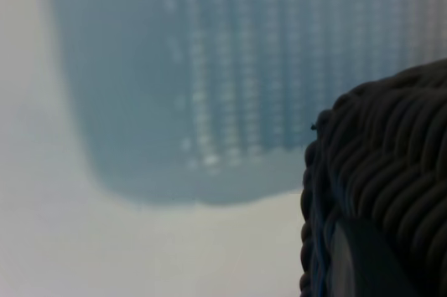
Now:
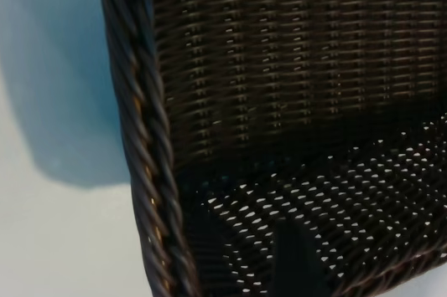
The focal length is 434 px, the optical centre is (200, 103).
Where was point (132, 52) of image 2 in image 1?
moved
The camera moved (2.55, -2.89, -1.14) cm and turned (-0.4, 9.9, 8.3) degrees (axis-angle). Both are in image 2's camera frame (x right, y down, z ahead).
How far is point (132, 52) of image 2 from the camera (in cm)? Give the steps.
Match in image 1: it moved, so can't triangulate
Estimated depth ≈ 9.6 cm
